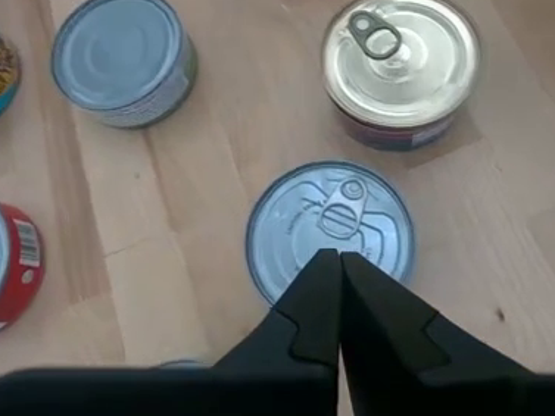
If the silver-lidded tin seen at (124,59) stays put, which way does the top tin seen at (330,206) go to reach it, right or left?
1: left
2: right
1
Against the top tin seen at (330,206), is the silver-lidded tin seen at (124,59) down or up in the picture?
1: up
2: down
1
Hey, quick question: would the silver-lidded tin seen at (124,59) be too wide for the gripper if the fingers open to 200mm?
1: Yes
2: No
2
